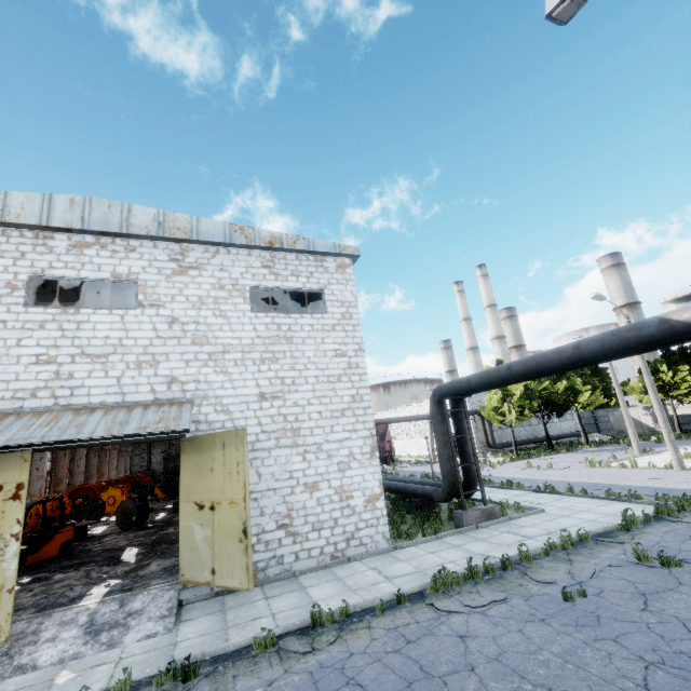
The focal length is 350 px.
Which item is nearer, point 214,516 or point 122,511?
point 214,516

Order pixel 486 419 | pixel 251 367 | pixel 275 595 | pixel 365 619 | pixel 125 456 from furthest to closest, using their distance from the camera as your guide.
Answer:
1. pixel 125 456
2. pixel 486 419
3. pixel 251 367
4. pixel 275 595
5. pixel 365 619

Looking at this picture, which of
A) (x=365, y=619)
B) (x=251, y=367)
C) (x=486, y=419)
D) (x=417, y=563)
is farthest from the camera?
(x=486, y=419)

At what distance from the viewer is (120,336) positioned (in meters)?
10.7

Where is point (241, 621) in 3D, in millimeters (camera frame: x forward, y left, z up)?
(7773, 2344, -6207)

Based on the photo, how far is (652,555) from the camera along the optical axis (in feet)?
26.4

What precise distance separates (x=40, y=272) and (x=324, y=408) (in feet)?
32.1

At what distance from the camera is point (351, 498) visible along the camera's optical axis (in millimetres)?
11758

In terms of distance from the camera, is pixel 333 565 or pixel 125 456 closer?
pixel 333 565

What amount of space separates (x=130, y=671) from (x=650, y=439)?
151ft

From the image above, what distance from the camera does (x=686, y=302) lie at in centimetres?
2178

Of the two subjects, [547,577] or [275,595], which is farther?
[275,595]

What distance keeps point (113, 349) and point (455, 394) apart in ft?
38.5

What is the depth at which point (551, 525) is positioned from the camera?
471 inches

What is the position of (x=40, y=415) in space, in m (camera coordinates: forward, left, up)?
(9.20, 8.12, -1.86)

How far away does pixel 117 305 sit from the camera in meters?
15.3

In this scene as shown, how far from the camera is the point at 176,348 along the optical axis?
1120 cm

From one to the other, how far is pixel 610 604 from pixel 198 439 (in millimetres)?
10252

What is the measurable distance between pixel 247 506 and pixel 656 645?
809 centimetres

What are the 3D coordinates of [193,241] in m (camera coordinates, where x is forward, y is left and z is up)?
(12.25, 5.38, 3.69)

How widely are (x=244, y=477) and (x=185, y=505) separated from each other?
242cm

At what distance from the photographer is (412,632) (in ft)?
21.5

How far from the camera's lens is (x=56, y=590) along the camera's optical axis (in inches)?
394
